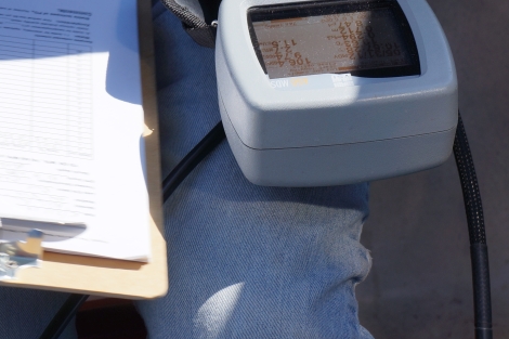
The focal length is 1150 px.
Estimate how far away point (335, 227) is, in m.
0.65
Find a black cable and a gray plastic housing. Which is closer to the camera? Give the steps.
Black cable: at (192, 160), depth ≈ 65.4 cm
Gray plastic housing: at (335, 103), depth ≈ 57.5 cm
Depths: 57.5 < 65.4
Closer to the camera: gray plastic housing
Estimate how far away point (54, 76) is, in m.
0.66
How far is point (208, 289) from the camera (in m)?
0.63
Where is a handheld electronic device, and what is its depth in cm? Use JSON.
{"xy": [322, 49], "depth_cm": 61.1}
